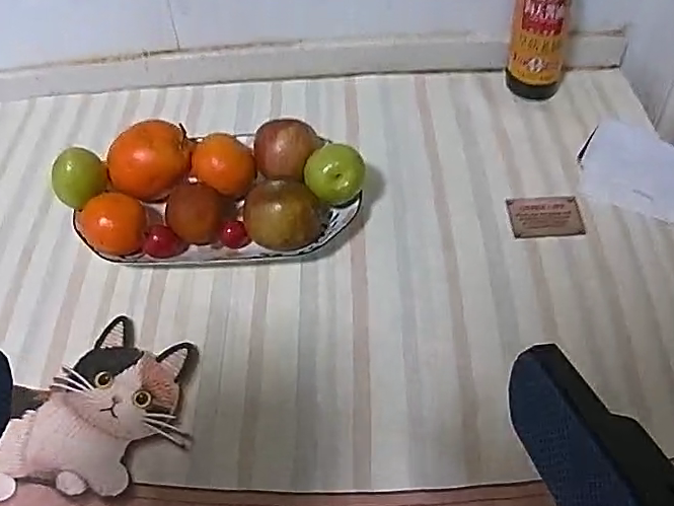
<question>Hauling the green apple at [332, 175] over to the small brown card at [535, 217], which side of the green apple is the trailing side, left or right?</question>
<answer>Left.</answer>
<question>To push the green apple toward the small brown card at [535, 217], should I put my hand on the right or left side of the green apple, as seen from the camera?</question>
<answer>Left.</answer>
